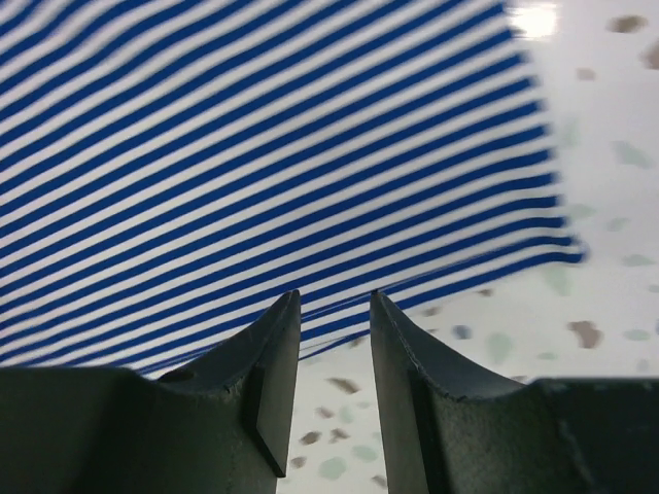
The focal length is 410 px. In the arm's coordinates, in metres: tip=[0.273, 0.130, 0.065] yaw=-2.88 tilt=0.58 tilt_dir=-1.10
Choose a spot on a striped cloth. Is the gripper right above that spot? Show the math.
Striped cloth: at (211, 156)
Spot straight below the gripper: (351, 252)
Gap right in the image ≈ -0.069 m
Gap up in the image ≈ 0.047 m
Image right, in the arm's axes = (cos(yaw), sin(yaw)) = (cos(-2.88), sin(-2.88)) = (-0.966, -0.259)
Image up, in the arm's axes = (-sin(yaw), cos(yaw)) = (0.259, -0.966)
Move = gap right × image right + gap up × image up = -0.069 × (-0.966, -0.259) + 0.047 × (0.259, -0.966) = (0.079, -0.028) m
Goal = tip + move = (0.273, 0.130) + (0.079, -0.028) = (0.352, 0.102) m
Length of the move = √(0.079² + (-0.028)²) = 0.084 m
Lined up (within 0.02 m)? 0.084 ≥ 0.02, so no
